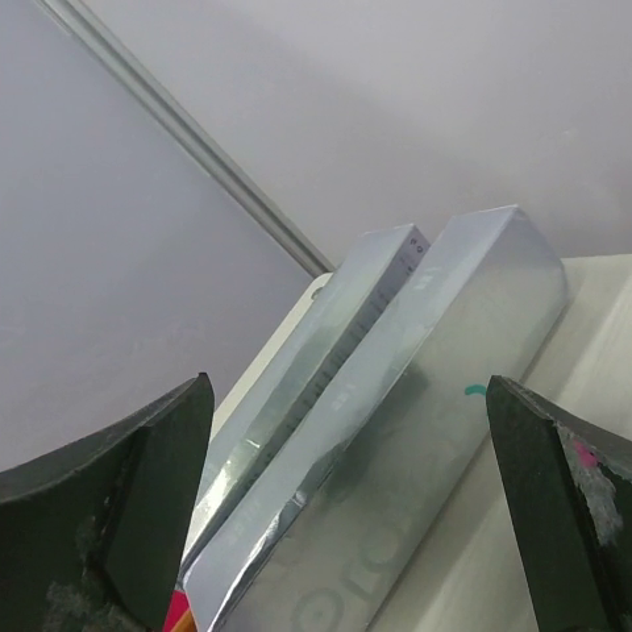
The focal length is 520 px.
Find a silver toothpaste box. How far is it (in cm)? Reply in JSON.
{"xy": [311, 552], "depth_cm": 15.1}
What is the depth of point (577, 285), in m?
0.204
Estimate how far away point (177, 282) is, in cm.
71.0
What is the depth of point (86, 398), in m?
0.676
